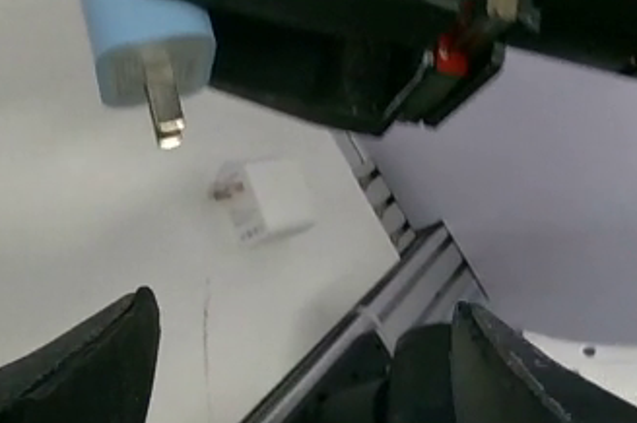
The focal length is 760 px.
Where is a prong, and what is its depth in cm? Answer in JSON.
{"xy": [156, 68], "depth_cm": 17.1}
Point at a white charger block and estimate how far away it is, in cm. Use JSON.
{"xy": [265, 195], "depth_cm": 52.7}
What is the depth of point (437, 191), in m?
0.740
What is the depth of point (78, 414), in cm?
10.6
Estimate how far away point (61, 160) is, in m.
0.448
